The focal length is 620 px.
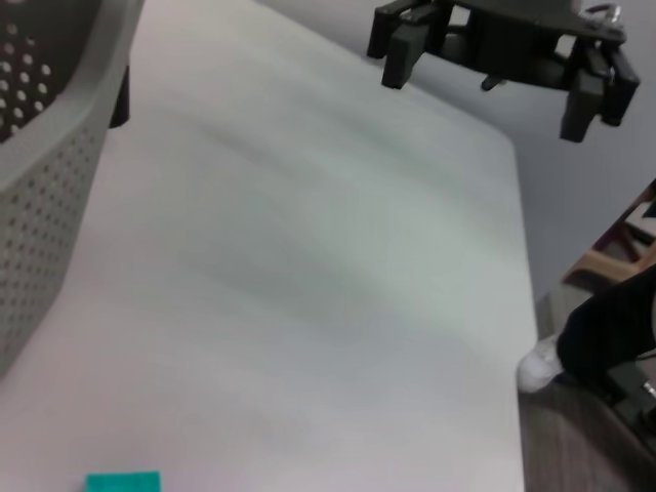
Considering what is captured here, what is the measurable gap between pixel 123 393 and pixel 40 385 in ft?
0.125

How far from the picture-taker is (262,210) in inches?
18.20

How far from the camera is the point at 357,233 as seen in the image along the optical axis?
0.493 meters

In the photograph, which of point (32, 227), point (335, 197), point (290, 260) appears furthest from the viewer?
point (335, 197)

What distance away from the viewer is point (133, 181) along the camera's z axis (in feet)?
1.395

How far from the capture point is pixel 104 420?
0.299 m

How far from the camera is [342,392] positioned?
0.372 m

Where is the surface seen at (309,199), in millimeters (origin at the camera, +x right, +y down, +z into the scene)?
(-10, -41, 499)

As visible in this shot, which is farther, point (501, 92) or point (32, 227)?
point (501, 92)

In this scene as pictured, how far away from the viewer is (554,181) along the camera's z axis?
0.813 metres

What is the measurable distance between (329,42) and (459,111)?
179 millimetres

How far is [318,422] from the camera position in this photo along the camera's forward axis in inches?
13.75

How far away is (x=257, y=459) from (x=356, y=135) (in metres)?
0.368

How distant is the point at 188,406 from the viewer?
32.3 centimetres

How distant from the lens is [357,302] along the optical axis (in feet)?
1.422

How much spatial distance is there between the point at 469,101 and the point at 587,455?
0.990 metres

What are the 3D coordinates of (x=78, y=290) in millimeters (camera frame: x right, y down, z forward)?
(-132, 22, 343)

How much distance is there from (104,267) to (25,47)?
0.411ft

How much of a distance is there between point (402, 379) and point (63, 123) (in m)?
0.271

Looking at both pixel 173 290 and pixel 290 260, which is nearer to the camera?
pixel 173 290

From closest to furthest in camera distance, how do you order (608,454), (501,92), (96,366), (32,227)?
(32,227)
(96,366)
(501,92)
(608,454)

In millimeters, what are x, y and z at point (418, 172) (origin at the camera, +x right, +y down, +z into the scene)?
(95, -75, 608)
